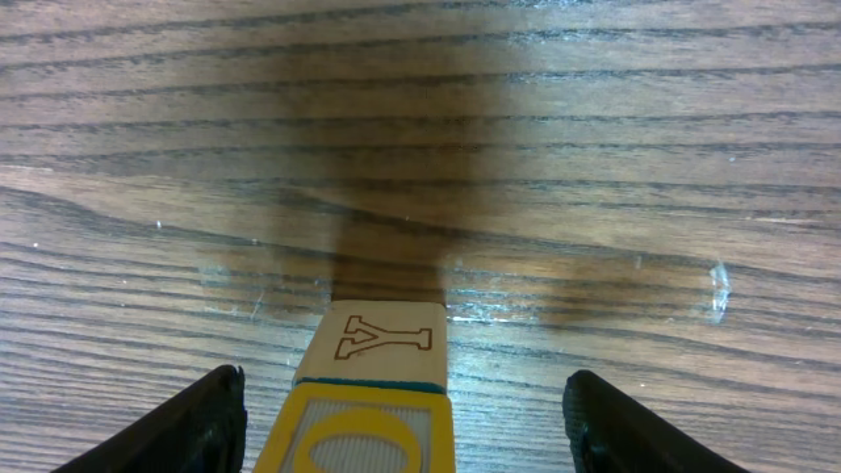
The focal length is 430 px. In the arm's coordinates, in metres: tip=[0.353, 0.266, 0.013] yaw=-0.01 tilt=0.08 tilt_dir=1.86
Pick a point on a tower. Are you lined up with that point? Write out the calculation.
Tower: at (373, 394)
Going straight down, the gripper lands at: (418, 342)
Gap right in the image: about -0.007 m
Gap up in the image: about 0.011 m (measured in the arm's xy plane; from this camera angle, the point appears below the landing spot)
Image right, in the arm's axes = (cos(yaw), sin(yaw)) = (cos(-0.01), sin(-0.01)) = (1.000, -0.010)
Image up, in the arm's axes = (-sin(yaw), cos(yaw)) = (0.010, 1.000)
Move = gap right * image right + gap up * image up = -0.007 * (1.000, -0.010) + 0.011 * (0.010, 1.000) = (-0.007, 0.011) m
Goal = tip + move = (0.353, 0.266) + (-0.007, 0.011) = (0.346, 0.277) m
Distance to move = sqrt((-0.007)^2 + 0.011^2) = 0.013 m
Lined up (within 0.02 m)? 0.013 < 0.02, so yes
